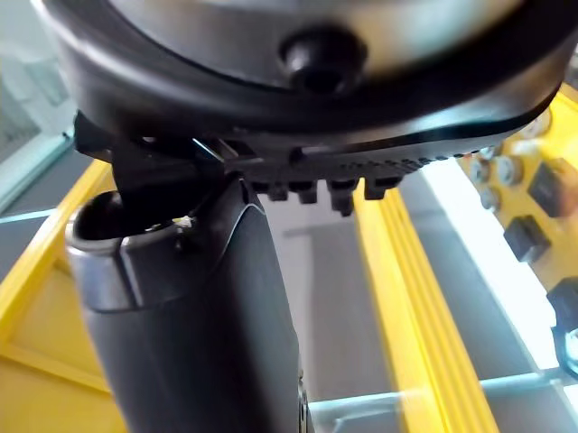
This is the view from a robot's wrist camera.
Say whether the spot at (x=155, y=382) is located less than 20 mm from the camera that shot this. no
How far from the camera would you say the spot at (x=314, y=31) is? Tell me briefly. I'd estimate 48 mm.
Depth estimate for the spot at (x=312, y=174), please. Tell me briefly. 86 mm from the camera.
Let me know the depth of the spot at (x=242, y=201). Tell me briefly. 77 mm.
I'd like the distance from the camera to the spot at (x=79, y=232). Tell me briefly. Estimated at 62 mm.
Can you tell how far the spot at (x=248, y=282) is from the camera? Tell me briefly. Roughly 69 mm from the viewpoint.
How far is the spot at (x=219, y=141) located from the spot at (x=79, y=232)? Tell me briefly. Estimated: 38 mm.
